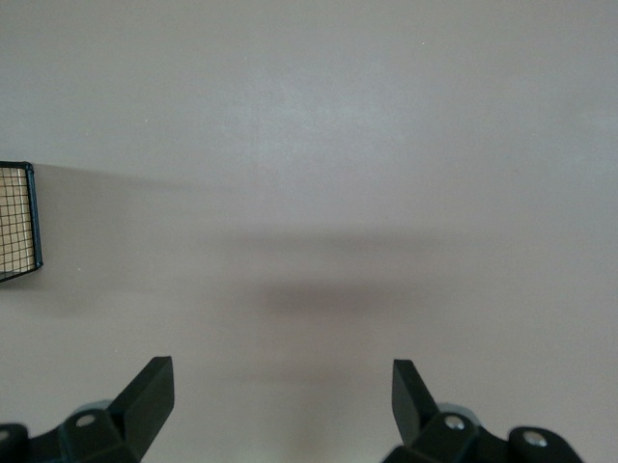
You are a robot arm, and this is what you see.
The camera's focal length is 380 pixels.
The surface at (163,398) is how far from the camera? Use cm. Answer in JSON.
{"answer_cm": 14.4}
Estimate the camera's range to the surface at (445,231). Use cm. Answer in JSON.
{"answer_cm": 54.3}
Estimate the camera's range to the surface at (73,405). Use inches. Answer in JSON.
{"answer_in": 23.4}
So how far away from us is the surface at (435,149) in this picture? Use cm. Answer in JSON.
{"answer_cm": 52.5}
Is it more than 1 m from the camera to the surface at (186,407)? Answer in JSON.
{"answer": false}
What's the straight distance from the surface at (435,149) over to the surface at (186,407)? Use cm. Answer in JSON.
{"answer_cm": 54.8}
